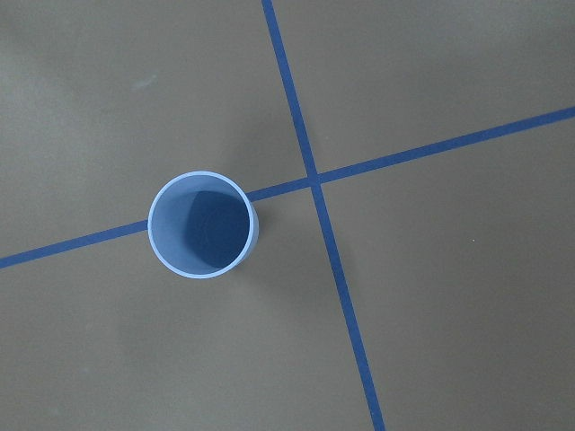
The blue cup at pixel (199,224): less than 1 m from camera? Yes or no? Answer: Yes
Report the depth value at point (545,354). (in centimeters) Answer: 38.5
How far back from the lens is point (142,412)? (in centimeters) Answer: 40.6
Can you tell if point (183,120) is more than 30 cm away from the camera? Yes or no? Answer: Yes
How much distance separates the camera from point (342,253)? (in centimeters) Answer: 40.3
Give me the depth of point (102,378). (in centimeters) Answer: 41.1
